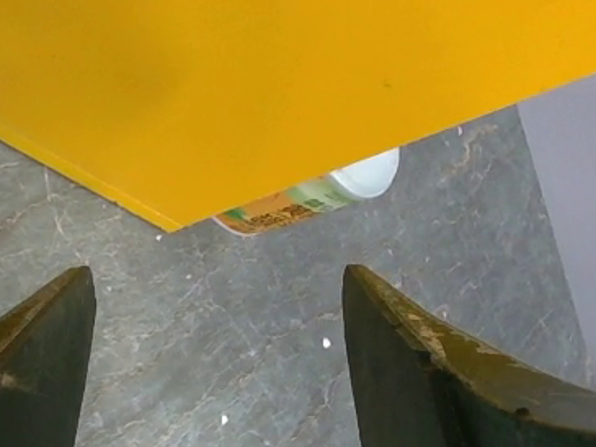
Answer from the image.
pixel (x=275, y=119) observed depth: 23cm.
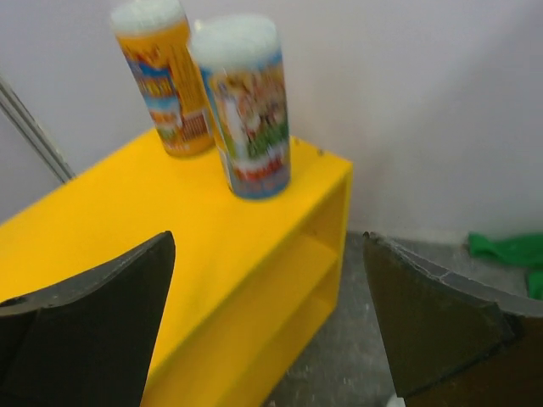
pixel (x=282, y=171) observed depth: 30cm.
